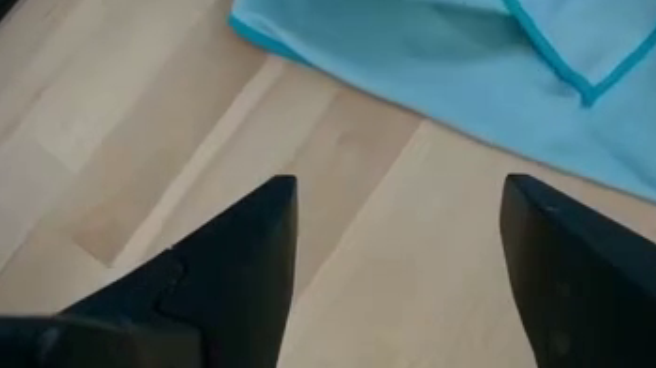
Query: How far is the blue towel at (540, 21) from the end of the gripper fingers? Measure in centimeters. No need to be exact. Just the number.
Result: 27
